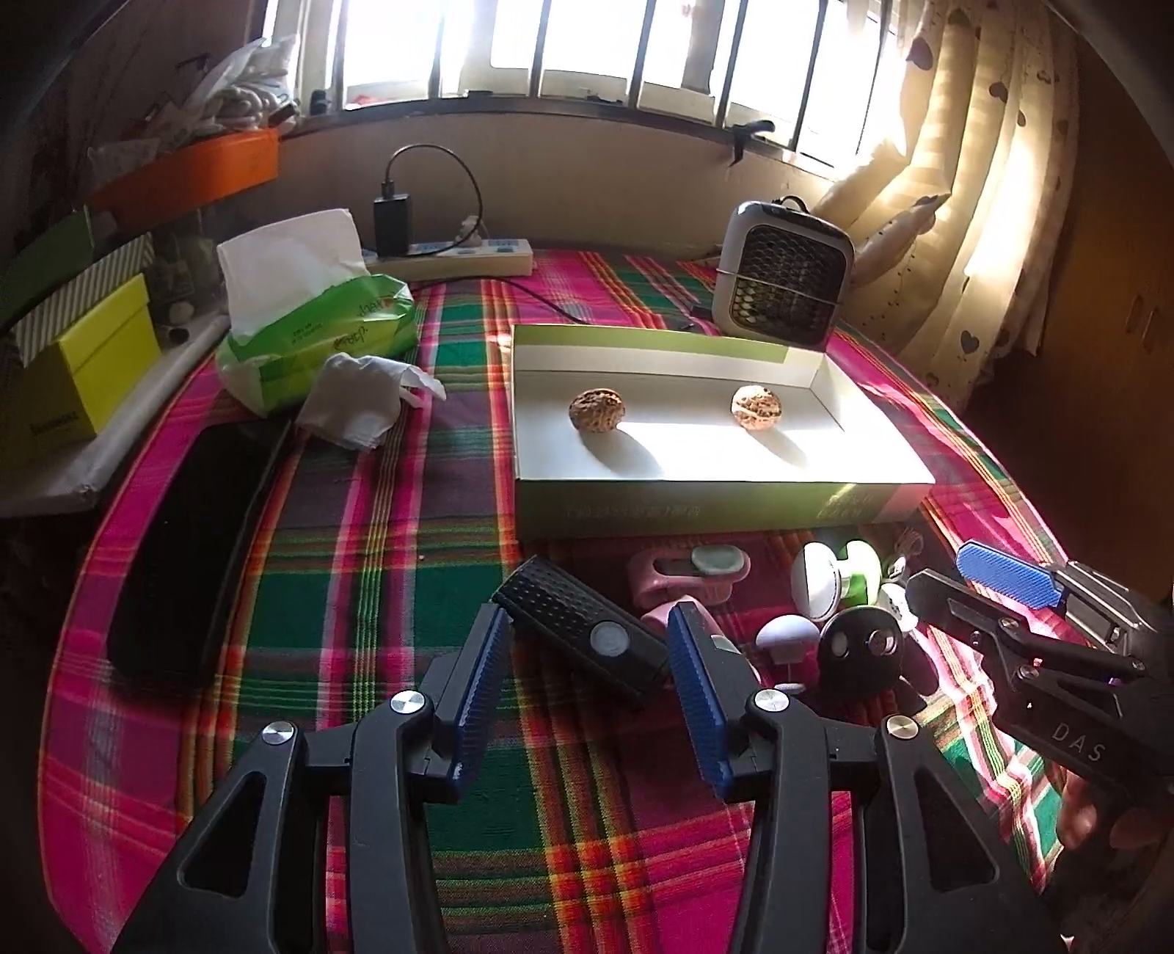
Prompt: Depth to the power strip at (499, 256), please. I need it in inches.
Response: 16.3in

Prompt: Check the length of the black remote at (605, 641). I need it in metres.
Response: 0.064m

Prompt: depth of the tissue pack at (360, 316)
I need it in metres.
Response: 0.262m

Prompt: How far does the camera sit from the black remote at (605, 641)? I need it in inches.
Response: 5.6in

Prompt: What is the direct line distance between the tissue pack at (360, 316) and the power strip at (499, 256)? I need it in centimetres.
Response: 20.8cm

